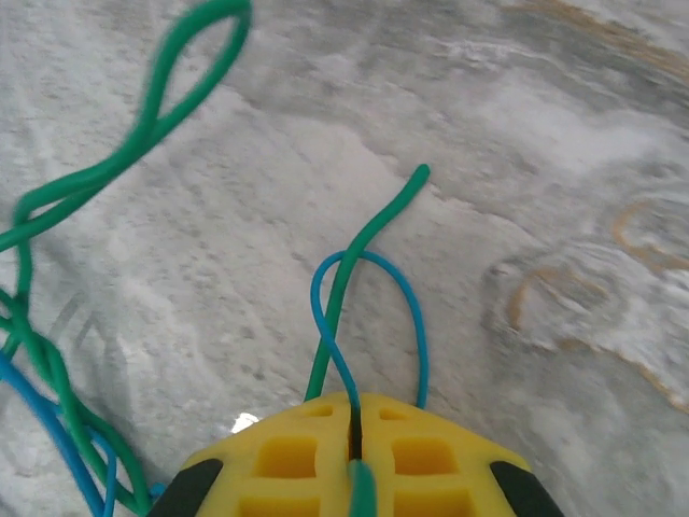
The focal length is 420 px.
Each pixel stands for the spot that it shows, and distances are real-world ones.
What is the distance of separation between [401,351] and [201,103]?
2.98 inches

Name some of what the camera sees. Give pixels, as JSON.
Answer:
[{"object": "green cable", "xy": [371, 228]}, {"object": "blue cable", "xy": [421, 336]}]

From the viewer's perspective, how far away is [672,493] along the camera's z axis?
0.275ft

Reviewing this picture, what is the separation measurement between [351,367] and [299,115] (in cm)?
5.9

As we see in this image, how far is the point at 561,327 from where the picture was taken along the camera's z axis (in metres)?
0.088

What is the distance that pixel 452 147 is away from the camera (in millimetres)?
92

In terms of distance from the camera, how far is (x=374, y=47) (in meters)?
0.095

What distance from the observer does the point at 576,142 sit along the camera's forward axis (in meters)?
0.088

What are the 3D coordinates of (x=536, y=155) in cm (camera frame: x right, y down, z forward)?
(4.0, -2.2, 8.9)

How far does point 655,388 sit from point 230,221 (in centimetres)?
9.8

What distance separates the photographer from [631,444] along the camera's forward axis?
0.085m

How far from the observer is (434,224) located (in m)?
0.093

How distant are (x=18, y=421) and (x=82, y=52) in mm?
99

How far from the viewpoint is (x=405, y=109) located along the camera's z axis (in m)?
0.094

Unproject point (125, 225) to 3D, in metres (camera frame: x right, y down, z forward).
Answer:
(-0.057, -0.008, 0.106)
